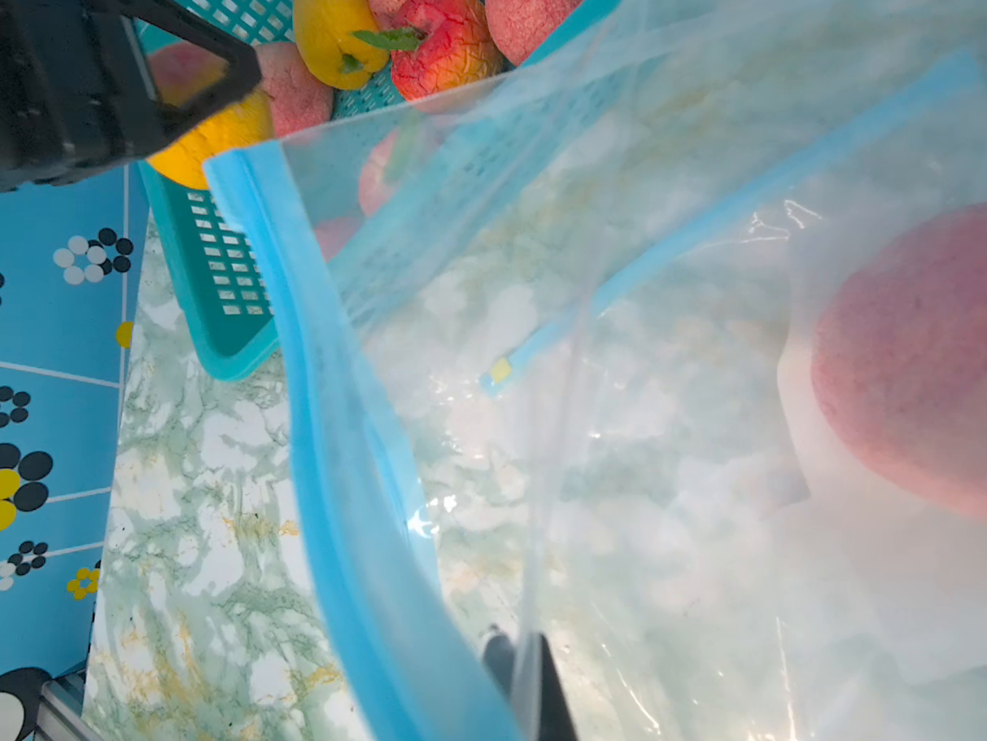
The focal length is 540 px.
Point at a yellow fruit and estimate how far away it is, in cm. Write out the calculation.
Position in the image: (332, 11)
Edges: (297, 46), (374, 19)
Apparent span = √((374 - 297)² + (46 - 19)²) = 82 px
Actual span ≈ 5.6 cm
Depth = focal length · actual span / apparent span = 540 · 5.6 / 82 = 36.9 cm
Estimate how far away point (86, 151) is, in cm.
20.0
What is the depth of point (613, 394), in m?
0.30
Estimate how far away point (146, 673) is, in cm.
47.6
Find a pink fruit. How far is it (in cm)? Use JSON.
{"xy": [299, 96], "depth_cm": 38.6}
